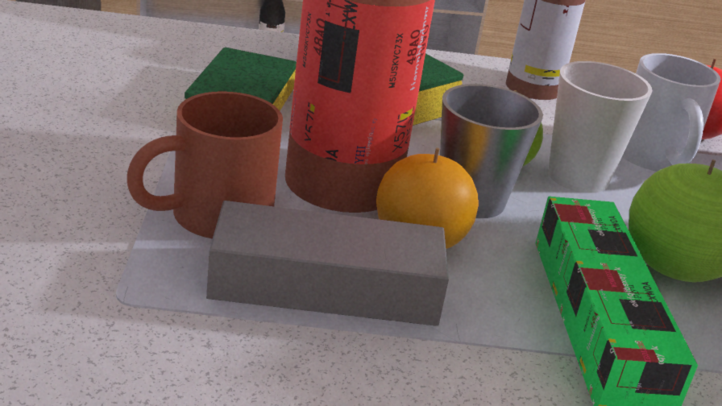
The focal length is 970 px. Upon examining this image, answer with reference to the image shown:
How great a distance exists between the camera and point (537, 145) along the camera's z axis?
0.756 metres

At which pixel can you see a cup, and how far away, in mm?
(486, 143), 667 mm

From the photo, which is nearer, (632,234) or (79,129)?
(632,234)

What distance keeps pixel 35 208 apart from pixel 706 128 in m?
0.563

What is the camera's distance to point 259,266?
0.571m

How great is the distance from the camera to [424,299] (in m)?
0.581

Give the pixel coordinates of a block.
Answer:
(328, 263)

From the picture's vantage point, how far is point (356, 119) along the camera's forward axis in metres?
0.653

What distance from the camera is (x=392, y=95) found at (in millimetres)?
651

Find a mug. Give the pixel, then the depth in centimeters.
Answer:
(214, 159), 61.0 centimeters

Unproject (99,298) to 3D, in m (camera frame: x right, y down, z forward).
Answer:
(-0.155, 0.057, 0.576)

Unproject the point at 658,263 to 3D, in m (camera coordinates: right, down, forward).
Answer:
(0.200, 0.040, 0.650)

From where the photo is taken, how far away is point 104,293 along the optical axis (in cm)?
58.0

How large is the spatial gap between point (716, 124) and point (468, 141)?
0.296 metres

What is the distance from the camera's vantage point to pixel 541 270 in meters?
0.661

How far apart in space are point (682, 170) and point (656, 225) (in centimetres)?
4.3

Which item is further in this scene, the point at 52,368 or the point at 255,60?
the point at 255,60

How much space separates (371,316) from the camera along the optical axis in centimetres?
58.9

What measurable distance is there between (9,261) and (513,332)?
313 millimetres

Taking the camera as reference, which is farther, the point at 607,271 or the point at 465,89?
the point at 465,89
